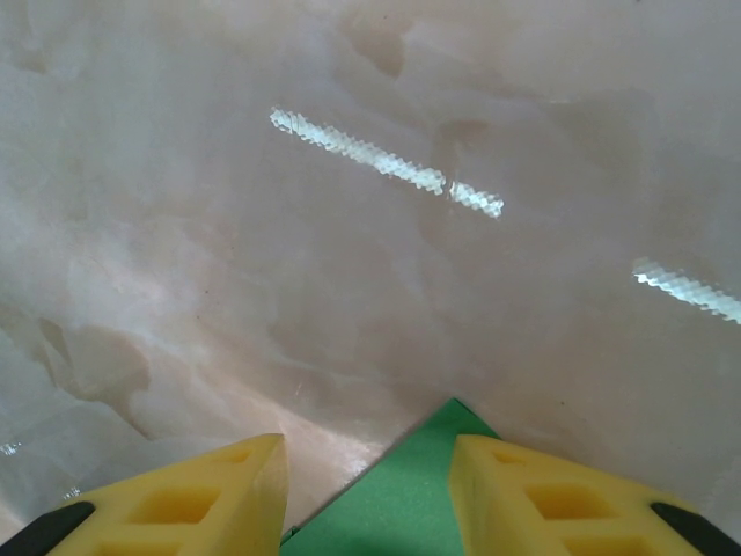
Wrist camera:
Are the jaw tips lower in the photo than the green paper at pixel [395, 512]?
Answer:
no
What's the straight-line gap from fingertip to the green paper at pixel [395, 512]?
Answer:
around 0.017 metres
